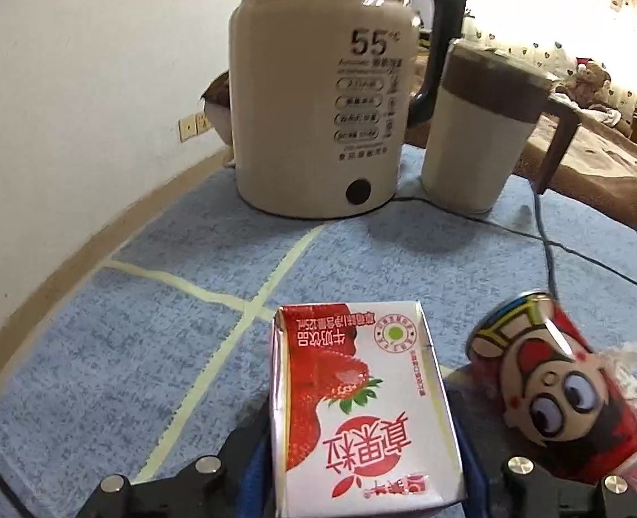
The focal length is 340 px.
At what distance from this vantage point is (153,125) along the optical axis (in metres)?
1.047

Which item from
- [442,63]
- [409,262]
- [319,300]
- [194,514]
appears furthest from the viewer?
[442,63]

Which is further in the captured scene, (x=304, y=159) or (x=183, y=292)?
(x=304, y=159)

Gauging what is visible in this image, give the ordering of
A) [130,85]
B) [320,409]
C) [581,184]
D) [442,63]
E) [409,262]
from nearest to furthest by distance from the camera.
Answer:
1. [320,409]
2. [409,262]
3. [442,63]
4. [581,184]
5. [130,85]

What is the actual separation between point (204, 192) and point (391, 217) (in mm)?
156

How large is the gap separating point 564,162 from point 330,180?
590mm

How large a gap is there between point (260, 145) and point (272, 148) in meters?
0.011

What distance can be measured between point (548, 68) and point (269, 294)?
2716mm

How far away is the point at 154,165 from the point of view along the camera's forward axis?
112.4cm

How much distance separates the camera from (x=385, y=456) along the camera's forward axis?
0.077 m

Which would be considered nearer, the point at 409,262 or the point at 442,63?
the point at 409,262

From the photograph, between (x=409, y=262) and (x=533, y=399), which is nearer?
(x=533, y=399)

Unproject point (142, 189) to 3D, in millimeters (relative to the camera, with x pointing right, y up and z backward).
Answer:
(-635, 268, -1107)

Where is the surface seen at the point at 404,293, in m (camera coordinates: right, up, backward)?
(0.048, -0.019, -0.188)

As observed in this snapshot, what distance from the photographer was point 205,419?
0.128 m

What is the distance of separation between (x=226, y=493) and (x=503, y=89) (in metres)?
0.262

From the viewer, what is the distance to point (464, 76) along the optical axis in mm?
204

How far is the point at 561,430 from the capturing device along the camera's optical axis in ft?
0.276

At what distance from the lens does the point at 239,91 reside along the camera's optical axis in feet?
0.708

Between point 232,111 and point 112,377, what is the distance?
0.645 feet

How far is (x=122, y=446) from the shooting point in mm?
114

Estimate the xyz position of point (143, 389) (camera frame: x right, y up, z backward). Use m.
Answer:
(-0.084, -0.057, -0.137)

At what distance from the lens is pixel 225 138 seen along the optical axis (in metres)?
0.669
